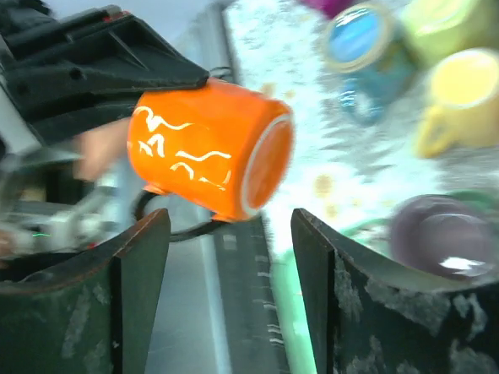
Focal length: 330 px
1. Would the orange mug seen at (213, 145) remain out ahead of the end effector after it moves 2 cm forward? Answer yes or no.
Yes
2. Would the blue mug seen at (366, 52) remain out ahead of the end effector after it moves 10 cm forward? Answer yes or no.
Yes
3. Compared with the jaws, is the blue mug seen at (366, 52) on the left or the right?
right
